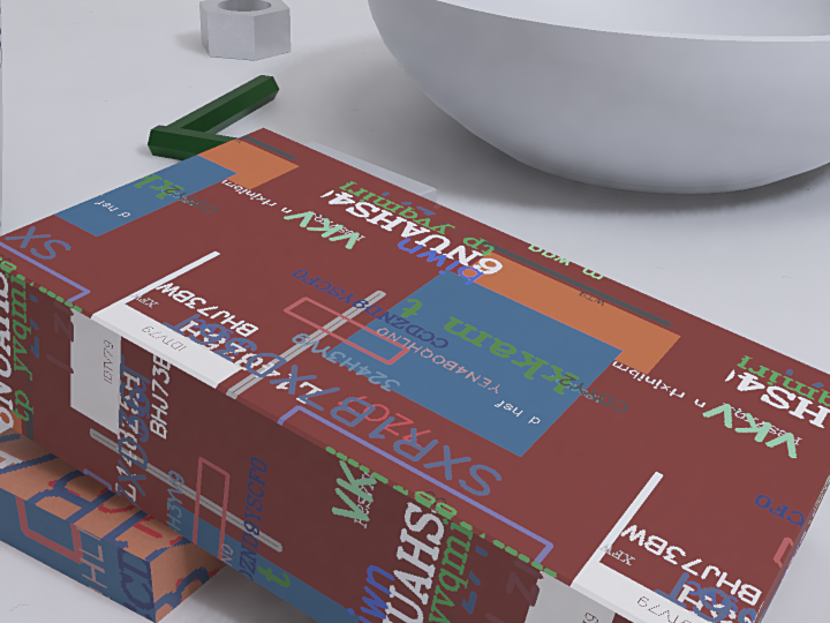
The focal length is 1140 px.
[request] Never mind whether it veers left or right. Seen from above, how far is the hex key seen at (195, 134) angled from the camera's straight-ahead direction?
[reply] 20 deg
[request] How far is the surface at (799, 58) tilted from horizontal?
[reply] 86 deg
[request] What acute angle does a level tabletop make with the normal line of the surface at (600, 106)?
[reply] 26 deg
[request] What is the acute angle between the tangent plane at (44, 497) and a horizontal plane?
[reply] 0 deg
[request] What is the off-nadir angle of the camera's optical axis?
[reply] 62 deg
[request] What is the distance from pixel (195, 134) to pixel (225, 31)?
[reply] 11.1 centimeters
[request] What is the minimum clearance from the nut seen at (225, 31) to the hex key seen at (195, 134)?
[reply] 4.5 centimeters
